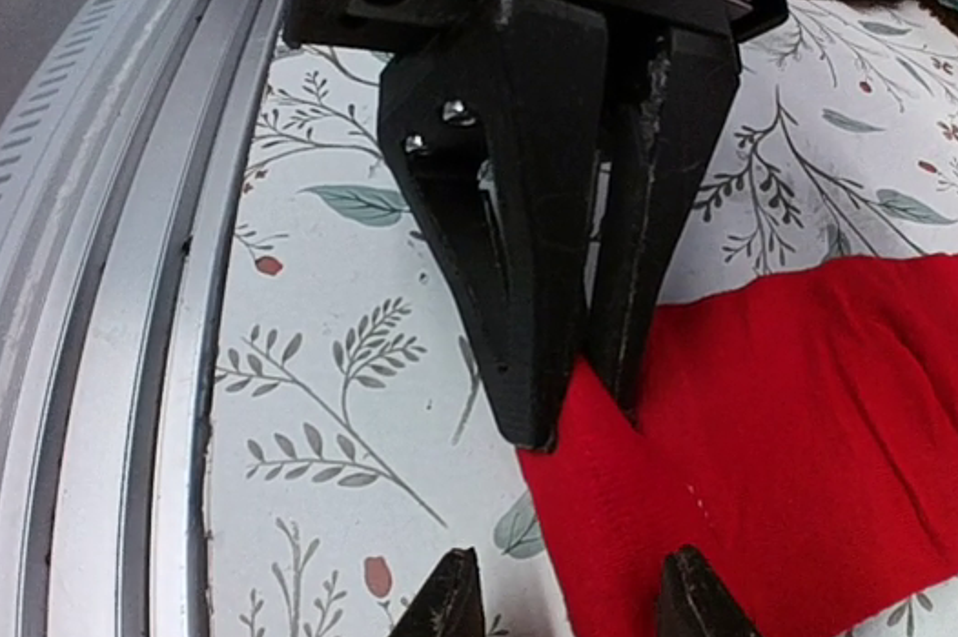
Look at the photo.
Input: does the gripper's pointing line pass within 0.04 meters of the socks at (851, 406)
[a] Yes
[b] No
Output: [b] No
Input: What distance along the pointing axis separates the jaws from the socks at (851, 406)?
[a] 0.040 meters
[b] 0.027 meters
Output: [a] 0.040 meters
